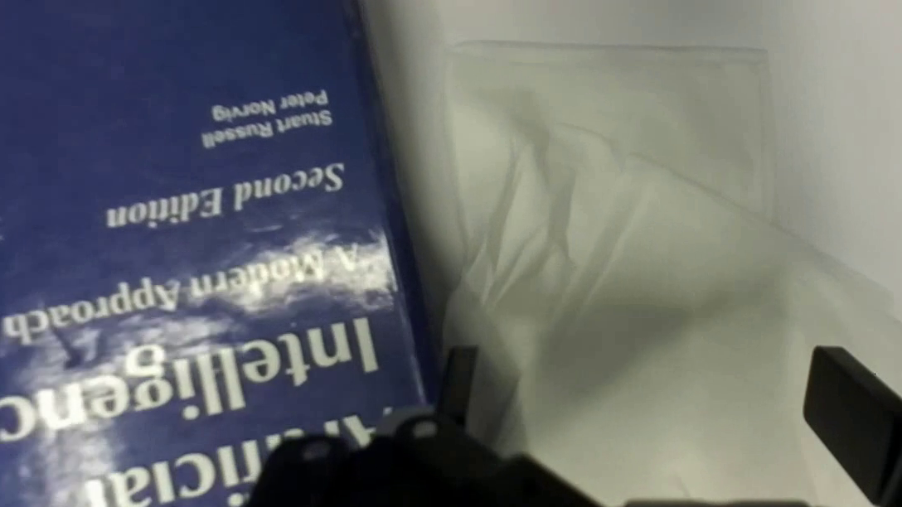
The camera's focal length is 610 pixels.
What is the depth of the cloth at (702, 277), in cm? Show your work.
Actual size ~ 16.4 cm
Edge pixels: (458, 271), (874, 282)
Apparent size = sqrt((874 - 458)**2 + (282 - 271)**2) = 416 px
Depth = focal length * actual size / apparent size = 610 * 16.4 / 416 = 24.0 cm
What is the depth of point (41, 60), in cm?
16.4
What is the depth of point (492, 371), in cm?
21.9
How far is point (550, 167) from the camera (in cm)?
22.3
